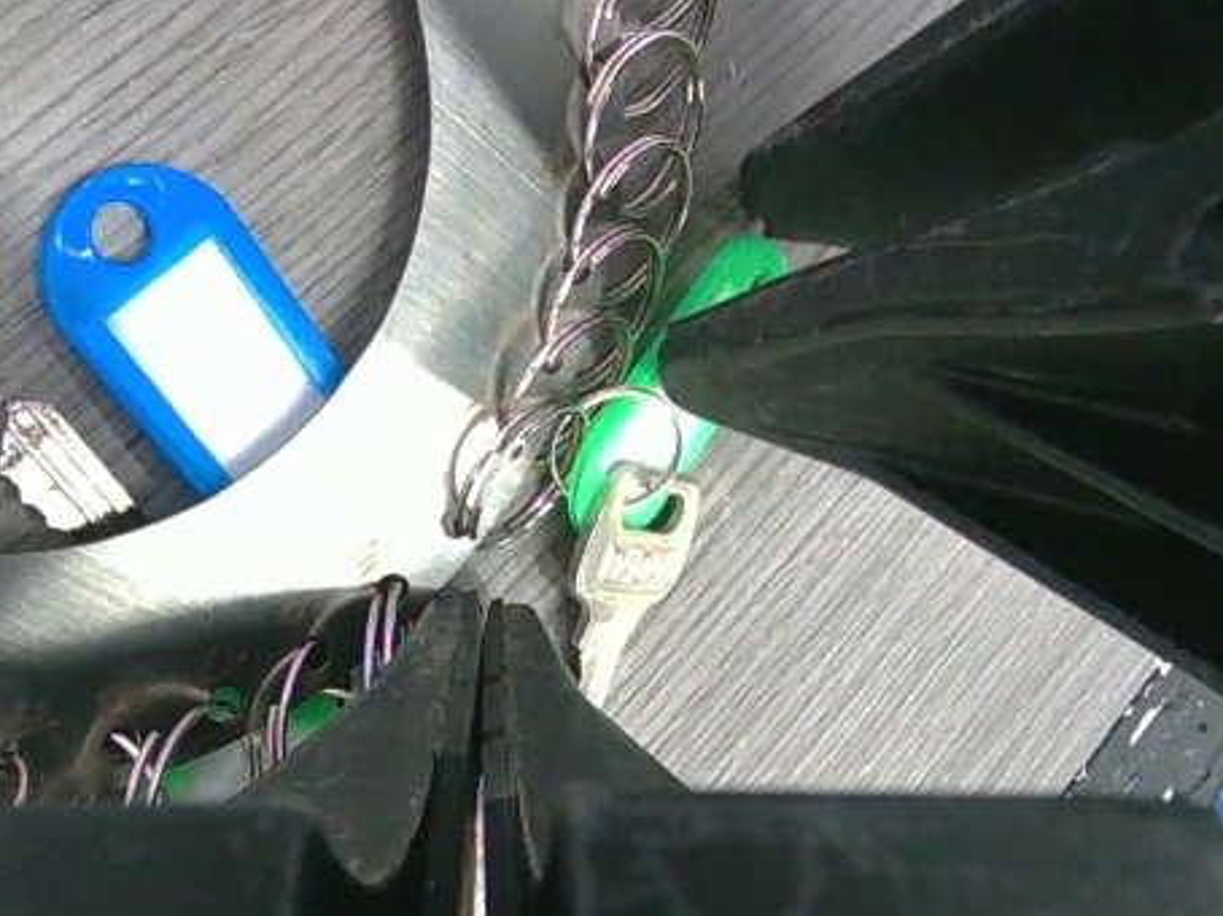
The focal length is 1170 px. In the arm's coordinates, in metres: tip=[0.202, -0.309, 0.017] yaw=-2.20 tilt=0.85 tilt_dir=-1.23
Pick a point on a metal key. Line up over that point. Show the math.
Metal key: at (626, 559)
Where the gripper would land: (475, 618)
Offset right in the picture ≈ 0.019 m
Offset up in the picture ≈ 0.006 m
Picture right, in the arm's axes = (cos(yaw), sin(yaw)) = (cos(-2.20), sin(-2.20)) = (-0.589, -0.808)
Picture up, in the arm's axes = (-sin(yaw), cos(yaw)) = (0.808, -0.589)
Move = offset right × picture right + offset up × picture up = 0.019 × (-0.589, -0.808) + 0.006 × (0.808, -0.589) = (-0.006, -0.019) m
New position = tip + move = (0.202, -0.309) + (-0.006, -0.019) = (0.196, -0.328) m
Distance to move = √((-0.006)² + (-0.019)²) = 0.01992 m
Lined up already (within 0.02 m)? 0.01992 < 0.02, so yes
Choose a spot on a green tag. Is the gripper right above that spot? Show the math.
Green tag: at (634, 432)
Where the gripper would land: (475, 618)
Offset right in the picture ≈ 0.019 m
Offset up in the picture ≈ 0.024 m
Picture right, in the arm's axes = (cos(yaw), sin(yaw)) = (cos(-2.20), sin(-2.20)) = (-0.589, -0.808)
Picture up, in the arm's axes = (-sin(yaw), cos(yaw)) = (0.808, -0.589)
Move = offset right × picture right + offset up × picture up = 0.019 × (-0.589, -0.808) + 0.024 × (0.808, -0.589) = (0.008, -0.029) m
New position = tip + move = (0.202, -0.309) + (0.008, -0.029) = (0.210, -0.338) m
Distance to move = √(0.008² + (-0.029)²) = 0.030 m
Lined up (within 0.02 m)? 0.030 ≥ 0.02, so no
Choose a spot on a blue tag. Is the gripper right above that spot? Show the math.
Blue tag: at (181, 321)
Where the gripper would land: (475, 618)
Offset right in the picture ≈ -0.037 m
Offset up in the picture ≈ 0.040 m
Picture right, in the arm's axes = (cos(yaw), sin(yaw)) = (cos(-2.20), sin(-2.20)) = (-0.589, -0.808)
Picture up, in the arm's axes = (-sin(yaw), cos(yaw)) = (0.808, -0.589)
Move = offset right × picture right + offset up × picture up = -0.037 × (-0.589, -0.808) + 0.040 × (0.808, -0.589) = (0.054, 0.006) m
New position = tip + move = (0.202, -0.309) + (0.054, 0.006) = (0.256, -0.303) m
Distance to move = √(0.054² + 0.006²) = 0.054 m
Lined up (within 0.02 m)? 0.054 ≥ 0.02, so no
